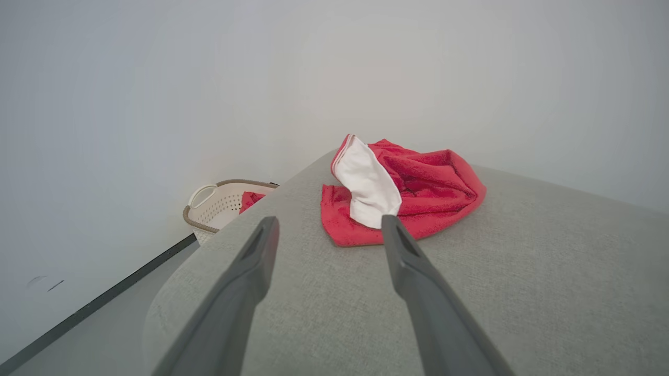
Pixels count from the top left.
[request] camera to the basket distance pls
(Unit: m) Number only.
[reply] 0.901
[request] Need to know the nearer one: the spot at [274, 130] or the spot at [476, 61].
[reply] spot at [476, 61]
